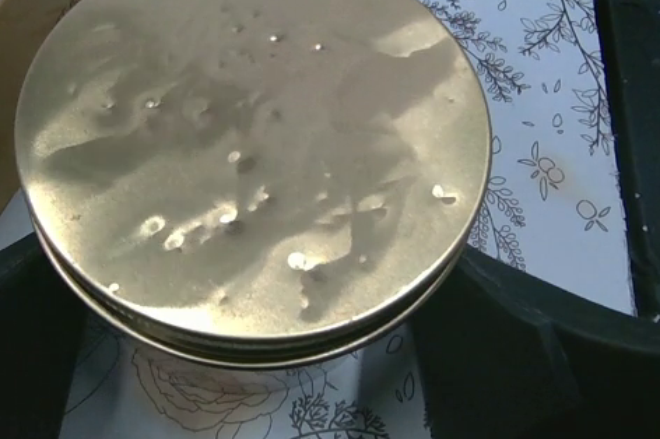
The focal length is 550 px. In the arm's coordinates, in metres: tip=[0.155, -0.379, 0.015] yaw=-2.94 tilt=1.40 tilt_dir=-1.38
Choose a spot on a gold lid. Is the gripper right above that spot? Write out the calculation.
Gold lid: at (252, 130)
Where the gripper would land: (246, 223)
Offset right in the image ~ 0.000 m
Offset up in the image ~ -0.011 m (measured parallel to the ground, though from here the point appears above the landing spot)
Image right, in the arm's axes = (cos(yaw), sin(yaw)) = (cos(-2.94), sin(-2.94)) = (-0.980, -0.200)
Image up, in the arm's axes = (-sin(yaw), cos(yaw)) = (0.200, -0.980)
Move = offset right * image right + offset up * image up = 0.000 * (-0.980, -0.200) + (-0.011) * (0.200, -0.980) = (-0.002, 0.011) m
Target = tip + move = (0.155, -0.379) + (-0.002, 0.011) = (0.153, -0.368) m
Distance to move = sqrt((-0.002)**2 + 0.011**2) = 0.011 m
Lined up (within 0.02 m)? 0.011 < 0.02, so yes
